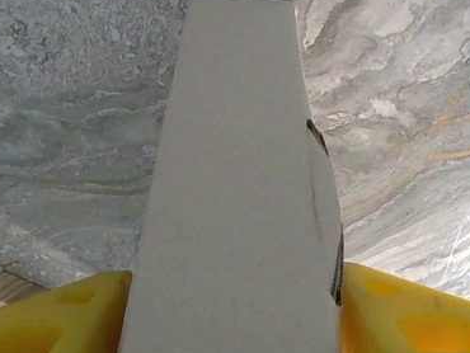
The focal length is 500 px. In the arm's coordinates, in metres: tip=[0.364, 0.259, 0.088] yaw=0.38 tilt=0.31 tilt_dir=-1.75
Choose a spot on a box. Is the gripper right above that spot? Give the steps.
Box: pixel (236, 220)
Where the gripper would land: (267, 68)
Gap right in the picture ~ 0.001 m
Gap up in the picture ~ 0.017 m, ignoring height (the point only appears below the landing spot because of the viewpoint)
Picture right, in the arm's axes = (cos(yaw), sin(yaw)) = (cos(0.38), sin(0.38)) = (0.929, 0.371)
Picture up, in the arm's axes = (-sin(yaw), cos(yaw)) = (-0.371, 0.929)
Move = gap right * picture right + gap up * picture up = 0.001 * (0.929, 0.371) + 0.017 * (-0.371, 0.929) = (-0.005, 0.016) m
Goal = tip + move = (0.364, 0.259) + (-0.005, 0.016) = (0.359, 0.275) m
Length of the move = sqrt((-0.005)**2 + 0.016**2) = 0.017 m
Lined up (within 0.02 m)? 0.017 < 0.02, so yes
